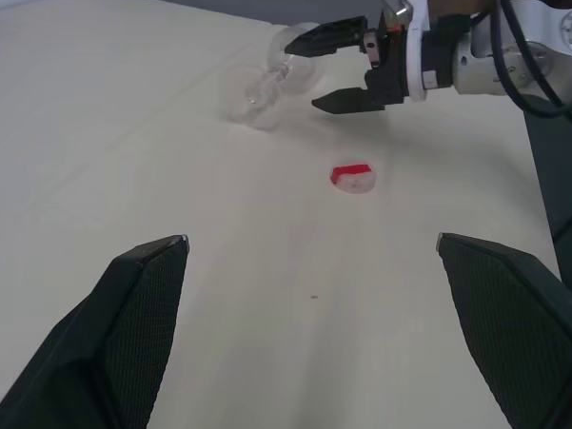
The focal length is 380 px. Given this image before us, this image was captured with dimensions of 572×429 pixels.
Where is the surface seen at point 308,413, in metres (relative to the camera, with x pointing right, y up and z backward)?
(0.012, -0.104, -0.195)

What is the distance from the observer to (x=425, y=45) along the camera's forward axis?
30.4 cm

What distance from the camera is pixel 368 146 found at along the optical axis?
383mm

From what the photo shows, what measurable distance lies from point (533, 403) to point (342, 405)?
6.04 inches

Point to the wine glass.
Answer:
(274, 75)

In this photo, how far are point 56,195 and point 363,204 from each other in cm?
24.8

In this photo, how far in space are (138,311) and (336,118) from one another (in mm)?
378

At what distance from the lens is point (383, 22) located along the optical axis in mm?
308

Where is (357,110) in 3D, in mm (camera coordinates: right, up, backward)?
(71, 104, -374)

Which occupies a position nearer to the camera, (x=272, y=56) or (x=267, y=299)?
(x=267, y=299)

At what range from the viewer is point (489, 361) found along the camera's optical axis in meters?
0.08

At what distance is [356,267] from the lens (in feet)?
0.90

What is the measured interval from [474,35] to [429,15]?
0.05 m

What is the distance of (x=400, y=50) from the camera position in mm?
310

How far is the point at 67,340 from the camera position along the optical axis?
6.0 centimetres

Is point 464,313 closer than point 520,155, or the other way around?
point 464,313

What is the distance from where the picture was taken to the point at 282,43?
379 mm

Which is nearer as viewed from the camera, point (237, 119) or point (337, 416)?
point (337, 416)
